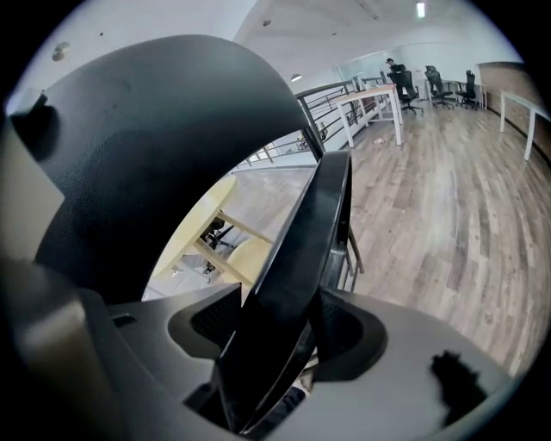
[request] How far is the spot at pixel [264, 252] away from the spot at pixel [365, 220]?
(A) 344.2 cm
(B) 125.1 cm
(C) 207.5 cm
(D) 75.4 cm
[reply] D
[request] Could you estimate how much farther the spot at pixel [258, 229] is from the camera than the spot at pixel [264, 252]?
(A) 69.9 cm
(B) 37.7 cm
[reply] A
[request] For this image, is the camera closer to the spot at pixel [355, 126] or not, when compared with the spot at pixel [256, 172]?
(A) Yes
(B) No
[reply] A
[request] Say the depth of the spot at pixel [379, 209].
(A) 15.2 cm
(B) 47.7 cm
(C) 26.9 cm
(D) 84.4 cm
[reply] D
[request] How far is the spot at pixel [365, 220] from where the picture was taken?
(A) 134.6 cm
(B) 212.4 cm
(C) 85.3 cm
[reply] C
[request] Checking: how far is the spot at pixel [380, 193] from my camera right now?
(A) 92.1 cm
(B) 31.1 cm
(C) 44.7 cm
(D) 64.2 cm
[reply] A
